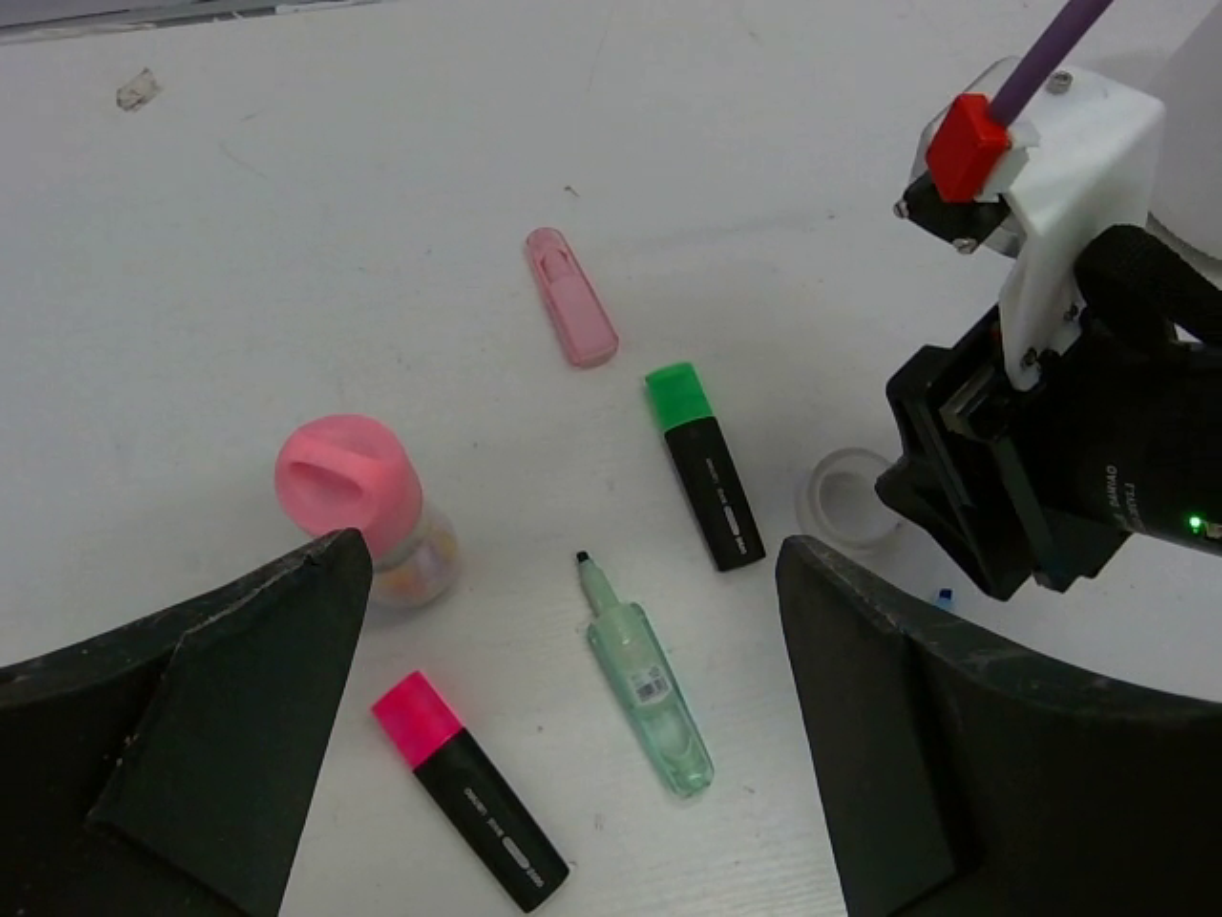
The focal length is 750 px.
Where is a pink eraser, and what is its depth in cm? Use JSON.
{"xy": [571, 297], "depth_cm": 39.2}
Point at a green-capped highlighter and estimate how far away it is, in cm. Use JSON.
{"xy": [703, 465], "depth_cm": 35.9}
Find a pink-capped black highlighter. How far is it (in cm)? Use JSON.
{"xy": [468, 788], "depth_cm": 30.4}
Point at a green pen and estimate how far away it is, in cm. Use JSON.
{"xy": [646, 679], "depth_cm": 32.5}
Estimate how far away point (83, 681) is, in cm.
7.5
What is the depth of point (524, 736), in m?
0.326
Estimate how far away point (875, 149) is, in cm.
45.1
